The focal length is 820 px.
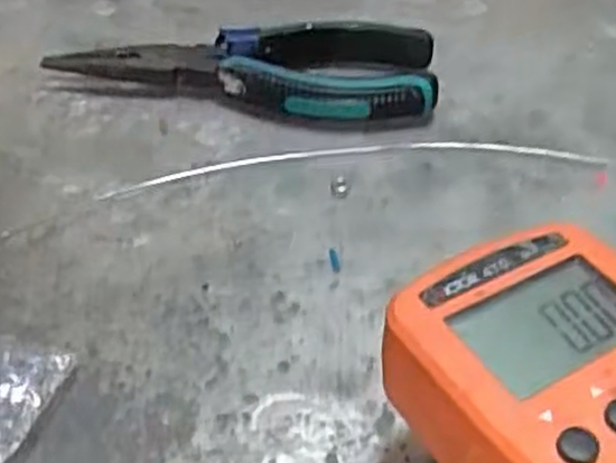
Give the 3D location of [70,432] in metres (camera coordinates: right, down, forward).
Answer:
(-0.065, 0.055, 0.236)

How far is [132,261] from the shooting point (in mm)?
282

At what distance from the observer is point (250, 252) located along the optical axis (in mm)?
285

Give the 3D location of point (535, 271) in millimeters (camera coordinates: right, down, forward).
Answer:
(58, 10, 206)

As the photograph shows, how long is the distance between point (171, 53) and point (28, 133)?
0.219ft

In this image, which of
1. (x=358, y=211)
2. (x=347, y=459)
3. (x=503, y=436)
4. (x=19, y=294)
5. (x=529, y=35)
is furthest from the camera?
(x=529, y=35)

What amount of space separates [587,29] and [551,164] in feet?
0.378

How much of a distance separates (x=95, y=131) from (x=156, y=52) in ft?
0.147

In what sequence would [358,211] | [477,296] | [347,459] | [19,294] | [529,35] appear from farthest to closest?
1. [529,35]
2. [358,211]
3. [19,294]
4. [347,459]
5. [477,296]

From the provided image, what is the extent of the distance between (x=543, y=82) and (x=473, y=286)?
0.188 m

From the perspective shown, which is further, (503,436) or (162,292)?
(162,292)

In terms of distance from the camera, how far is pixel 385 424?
0.238 m

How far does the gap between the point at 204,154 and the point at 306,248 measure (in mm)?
63

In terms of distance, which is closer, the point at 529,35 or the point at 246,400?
the point at 246,400

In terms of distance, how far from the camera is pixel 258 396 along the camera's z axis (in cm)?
24.5

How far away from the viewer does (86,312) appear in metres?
0.266

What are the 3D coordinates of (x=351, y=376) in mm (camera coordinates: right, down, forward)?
(13, 44, 250)

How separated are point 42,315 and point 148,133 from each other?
3.67 inches

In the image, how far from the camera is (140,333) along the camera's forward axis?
0.261 meters

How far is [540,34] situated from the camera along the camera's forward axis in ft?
1.280

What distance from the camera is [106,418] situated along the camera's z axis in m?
0.239

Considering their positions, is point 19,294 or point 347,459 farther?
point 19,294

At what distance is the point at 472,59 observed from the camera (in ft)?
1.231
